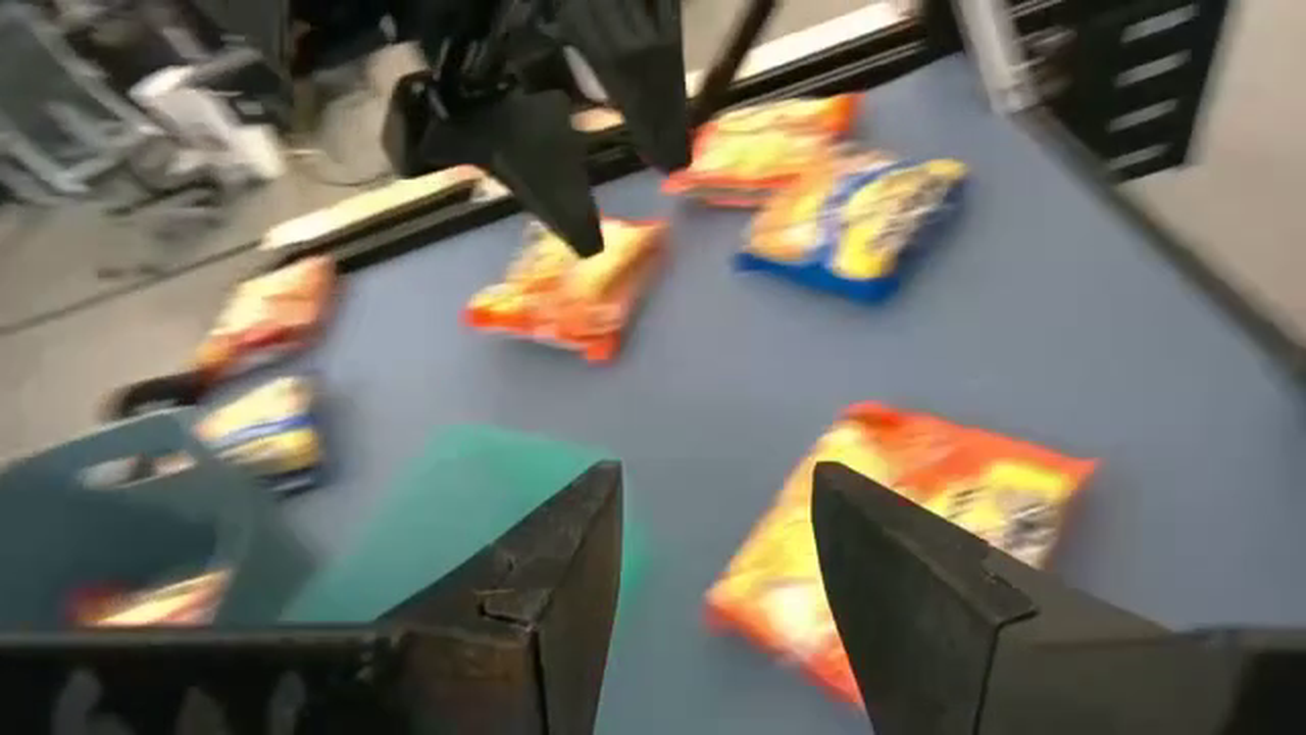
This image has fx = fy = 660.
**Question:** Is the claim 'the orange-red packet seen at (986, 478) is nearer the camera than the yellow-and-blue noodle packet seen at (845, 227)' true?
**Answer:** Yes

**Question:** If the two objects were actually the same size, which would look smaller in the image, the orange-red packet seen at (986, 478) or the yellow-and-blue noodle packet seen at (845, 227)?
**Answer:** The yellow-and-blue noodle packet

